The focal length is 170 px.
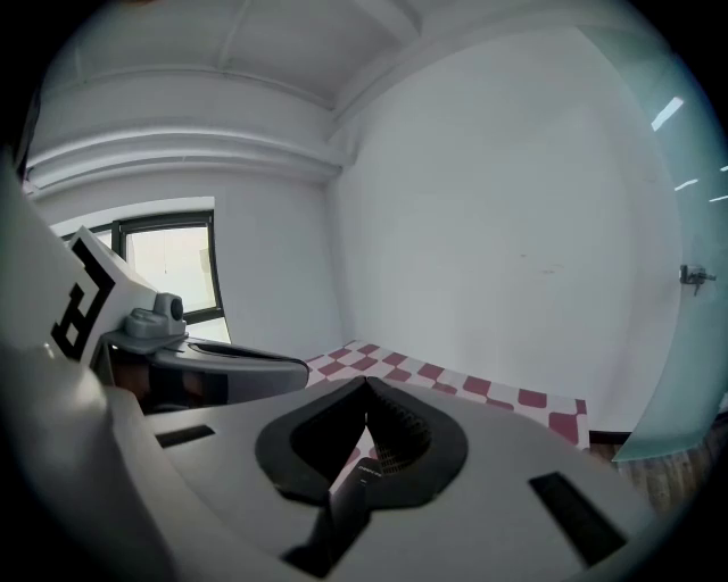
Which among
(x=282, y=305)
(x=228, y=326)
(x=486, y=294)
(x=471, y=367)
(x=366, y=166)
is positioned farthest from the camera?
(x=282, y=305)

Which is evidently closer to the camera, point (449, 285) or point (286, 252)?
point (449, 285)

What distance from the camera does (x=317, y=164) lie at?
124.5cm

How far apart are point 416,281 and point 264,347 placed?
4.226 feet

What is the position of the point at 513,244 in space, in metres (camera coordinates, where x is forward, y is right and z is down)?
(0.662, 0.709, -0.225)

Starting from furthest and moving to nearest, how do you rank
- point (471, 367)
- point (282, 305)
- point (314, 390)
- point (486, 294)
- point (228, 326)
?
point (282, 305) → point (228, 326) → point (471, 367) → point (486, 294) → point (314, 390)

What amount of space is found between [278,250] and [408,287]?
108.9 cm

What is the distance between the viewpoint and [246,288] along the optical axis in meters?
1.164

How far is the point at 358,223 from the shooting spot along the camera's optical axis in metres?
1.349

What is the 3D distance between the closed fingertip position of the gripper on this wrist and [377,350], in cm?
57.6

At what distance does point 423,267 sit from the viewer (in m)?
1.032

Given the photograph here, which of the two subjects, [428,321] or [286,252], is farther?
[286,252]

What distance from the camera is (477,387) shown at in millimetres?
357

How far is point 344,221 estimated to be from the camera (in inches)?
57.85

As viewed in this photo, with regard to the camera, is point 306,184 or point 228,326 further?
point 306,184

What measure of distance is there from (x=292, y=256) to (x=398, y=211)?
3.128ft

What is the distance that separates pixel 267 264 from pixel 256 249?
149mm

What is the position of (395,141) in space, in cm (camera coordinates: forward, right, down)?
(96.4, 20.3, -104.6)

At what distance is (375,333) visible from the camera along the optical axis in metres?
1.440

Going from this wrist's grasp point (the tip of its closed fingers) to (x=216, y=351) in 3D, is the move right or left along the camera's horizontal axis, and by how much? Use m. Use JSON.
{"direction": "left", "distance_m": 0.109}

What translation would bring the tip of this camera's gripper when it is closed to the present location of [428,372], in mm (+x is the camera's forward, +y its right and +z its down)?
(359, 191, 186)

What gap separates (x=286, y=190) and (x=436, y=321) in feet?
5.332

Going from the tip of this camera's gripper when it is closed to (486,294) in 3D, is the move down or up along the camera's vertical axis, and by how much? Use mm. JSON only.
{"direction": "up", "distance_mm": 35}

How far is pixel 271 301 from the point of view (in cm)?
130.5

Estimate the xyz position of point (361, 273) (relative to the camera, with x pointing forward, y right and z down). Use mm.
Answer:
(1432, -41, -153)

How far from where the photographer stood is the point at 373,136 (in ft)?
3.516

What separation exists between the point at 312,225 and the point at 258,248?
1.794ft
